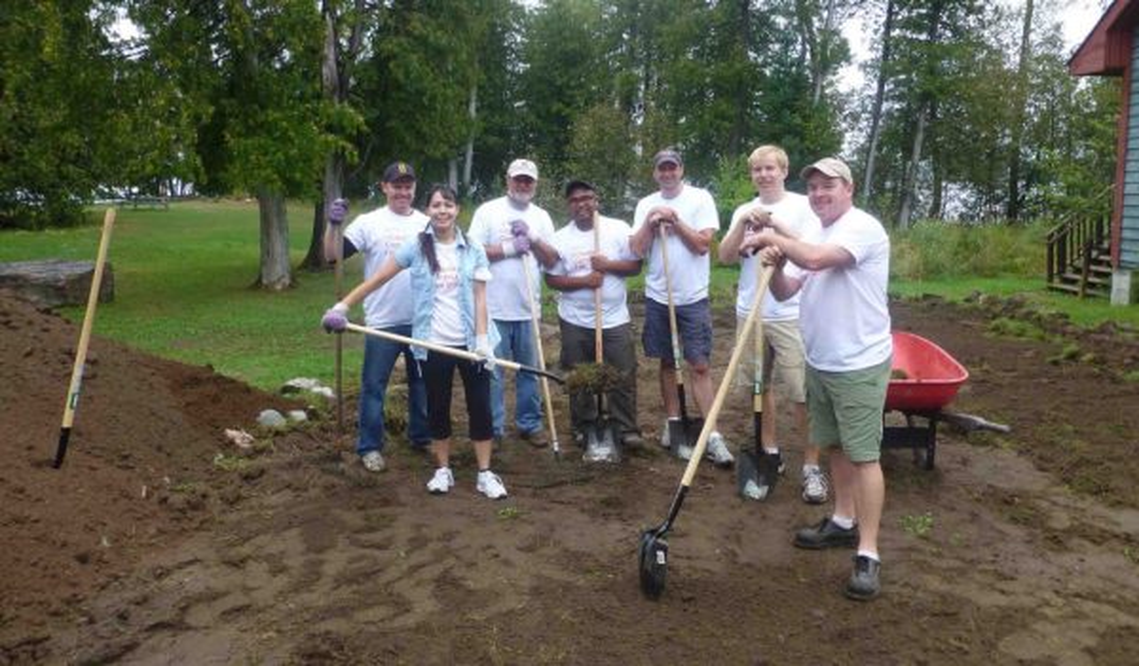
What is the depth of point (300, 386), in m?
8.141
